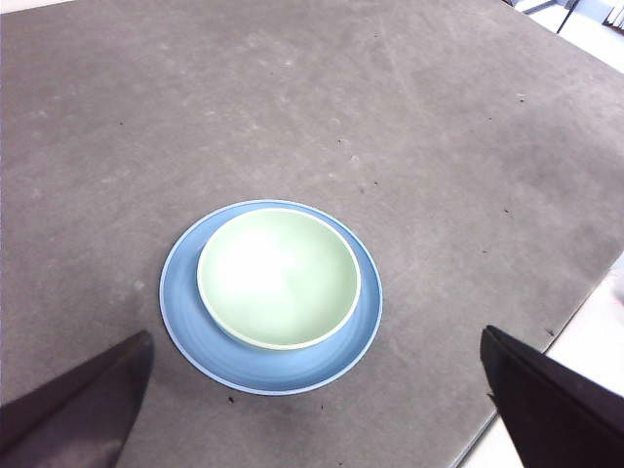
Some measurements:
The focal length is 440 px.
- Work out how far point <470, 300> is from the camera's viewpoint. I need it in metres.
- Point <470, 300> sits about 0.458 metres away.
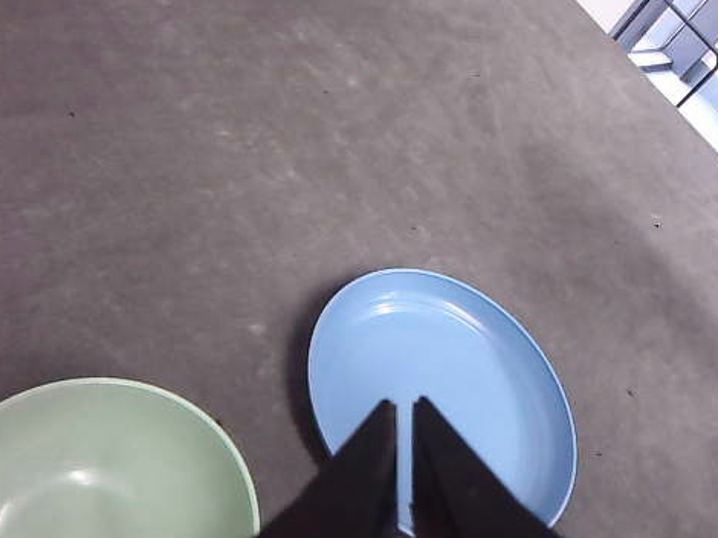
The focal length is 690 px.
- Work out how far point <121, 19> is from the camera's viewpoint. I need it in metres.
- Point <121, 19> sits about 0.569 metres away.
